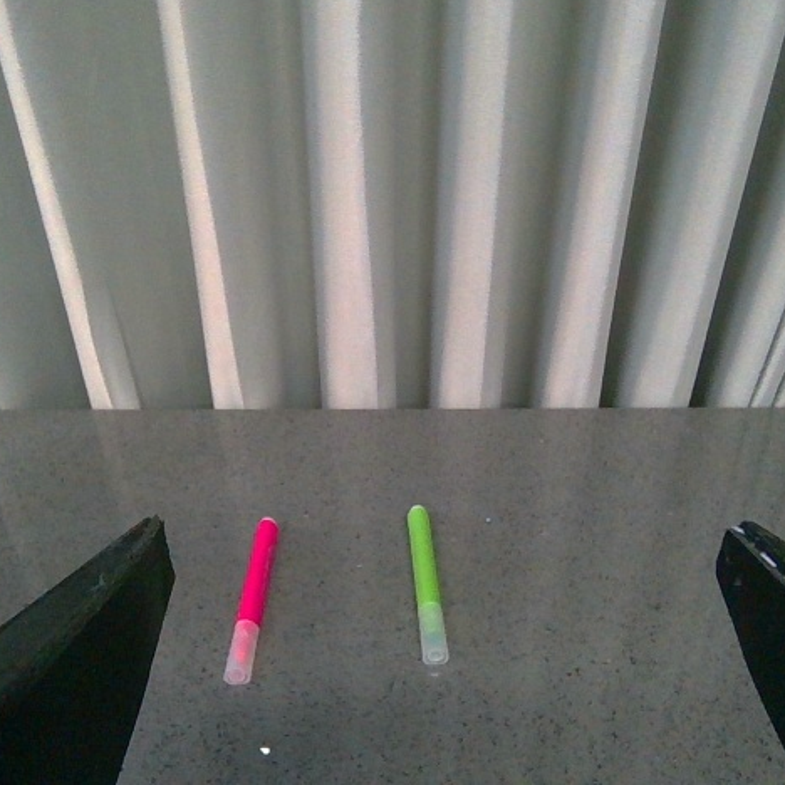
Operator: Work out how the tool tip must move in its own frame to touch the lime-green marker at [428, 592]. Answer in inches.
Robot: 1.0 right, 10.4 down and 9.3 forward
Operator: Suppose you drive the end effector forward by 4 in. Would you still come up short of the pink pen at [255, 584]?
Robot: Yes
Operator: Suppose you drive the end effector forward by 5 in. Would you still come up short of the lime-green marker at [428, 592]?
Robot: Yes
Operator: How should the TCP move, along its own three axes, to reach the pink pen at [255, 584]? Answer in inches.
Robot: 3.6 left, 10.5 down and 9.6 forward
